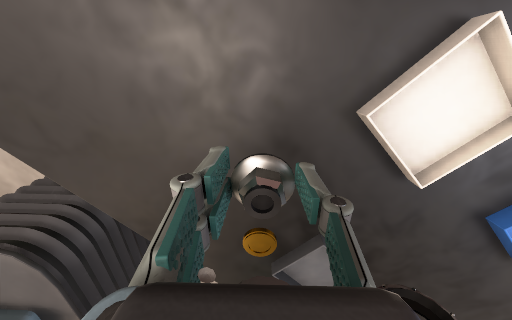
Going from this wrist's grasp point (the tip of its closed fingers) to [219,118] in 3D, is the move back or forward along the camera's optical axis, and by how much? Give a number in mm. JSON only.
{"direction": "forward", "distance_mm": 104}

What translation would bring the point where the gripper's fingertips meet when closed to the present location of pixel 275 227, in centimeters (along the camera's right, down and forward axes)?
(2.8, 9.5, 17.7)

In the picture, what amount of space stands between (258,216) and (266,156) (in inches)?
1.71

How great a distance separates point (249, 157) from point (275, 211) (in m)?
0.043

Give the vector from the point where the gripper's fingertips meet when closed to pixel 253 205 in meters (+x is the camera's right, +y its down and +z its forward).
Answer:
(-0.006, 0.015, 0.001)

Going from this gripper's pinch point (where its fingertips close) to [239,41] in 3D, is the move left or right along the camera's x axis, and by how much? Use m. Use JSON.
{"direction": "left", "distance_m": 0.022}

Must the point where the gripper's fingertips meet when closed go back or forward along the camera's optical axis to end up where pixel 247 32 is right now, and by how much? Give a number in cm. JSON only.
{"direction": "forward", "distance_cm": 6.4}

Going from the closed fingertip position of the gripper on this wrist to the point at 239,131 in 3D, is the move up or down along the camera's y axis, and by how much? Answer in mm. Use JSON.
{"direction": "up", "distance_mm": 54}

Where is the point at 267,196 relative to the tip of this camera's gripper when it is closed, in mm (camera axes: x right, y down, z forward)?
(3, 8, -3)

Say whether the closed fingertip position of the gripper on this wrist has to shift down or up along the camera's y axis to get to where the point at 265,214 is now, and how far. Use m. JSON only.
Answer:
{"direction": "down", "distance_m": 0.021}

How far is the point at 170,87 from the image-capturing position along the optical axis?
22.2 cm

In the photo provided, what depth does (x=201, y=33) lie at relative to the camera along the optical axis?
0.649 feet

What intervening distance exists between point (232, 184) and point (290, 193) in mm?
47

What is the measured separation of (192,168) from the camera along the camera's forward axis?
26.8 cm

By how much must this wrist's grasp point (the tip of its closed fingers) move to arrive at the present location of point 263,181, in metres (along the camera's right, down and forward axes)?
(0.000, -0.002, -0.005)

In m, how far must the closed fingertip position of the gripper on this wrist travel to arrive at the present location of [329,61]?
0.163

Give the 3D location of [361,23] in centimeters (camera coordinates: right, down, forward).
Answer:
(10.7, -13.8, 18.9)

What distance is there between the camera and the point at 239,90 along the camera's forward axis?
220mm

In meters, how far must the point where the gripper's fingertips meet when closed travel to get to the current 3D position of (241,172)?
0.020

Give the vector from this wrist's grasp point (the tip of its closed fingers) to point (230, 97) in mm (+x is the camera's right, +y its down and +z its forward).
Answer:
(-35, -92, 93)
